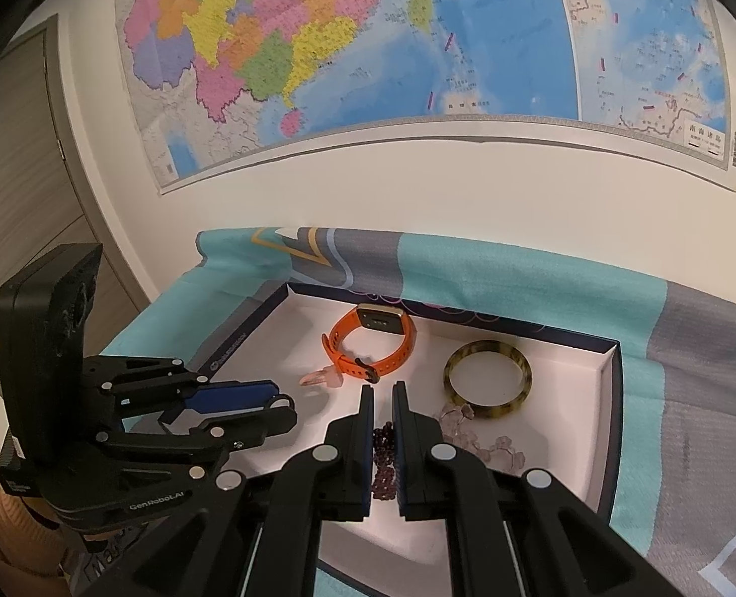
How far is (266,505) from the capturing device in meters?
0.059

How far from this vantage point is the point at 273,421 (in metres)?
0.155

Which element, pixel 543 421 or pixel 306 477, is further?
pixel 543 421

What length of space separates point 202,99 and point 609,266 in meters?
0.528

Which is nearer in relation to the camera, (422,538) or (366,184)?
(422,538)

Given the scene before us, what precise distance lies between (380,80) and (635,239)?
0.249 meters

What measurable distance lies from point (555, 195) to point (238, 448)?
27.3 cm

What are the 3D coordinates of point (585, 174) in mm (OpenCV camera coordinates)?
(161, -97, 175)

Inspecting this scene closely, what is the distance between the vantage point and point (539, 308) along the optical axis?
0.781ft

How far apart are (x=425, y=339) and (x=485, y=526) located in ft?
0.638

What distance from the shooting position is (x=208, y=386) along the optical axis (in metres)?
0.159

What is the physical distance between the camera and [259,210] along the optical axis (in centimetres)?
41.6

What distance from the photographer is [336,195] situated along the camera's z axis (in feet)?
1.068

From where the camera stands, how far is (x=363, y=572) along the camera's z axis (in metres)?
0.115

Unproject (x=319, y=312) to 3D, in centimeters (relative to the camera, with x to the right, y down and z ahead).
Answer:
(-4.7, 1.3, 29.4)

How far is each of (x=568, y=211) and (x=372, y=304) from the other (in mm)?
180

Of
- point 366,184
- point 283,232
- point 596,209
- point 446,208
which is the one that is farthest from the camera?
point 283,232

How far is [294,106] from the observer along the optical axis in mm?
276

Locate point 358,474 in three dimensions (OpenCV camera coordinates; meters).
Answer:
(-0.003, 0.044, 0.068)

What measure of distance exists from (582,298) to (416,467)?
0.221 meters

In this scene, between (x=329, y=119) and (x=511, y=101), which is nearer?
(x=511, y=101)

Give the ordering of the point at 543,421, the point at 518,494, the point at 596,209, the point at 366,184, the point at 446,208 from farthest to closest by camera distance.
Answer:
the point at 366,184
the point at 446,208
the point at 596,209
the point at 543,421
the point at 518,494

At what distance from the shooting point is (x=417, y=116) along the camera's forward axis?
22.5cm
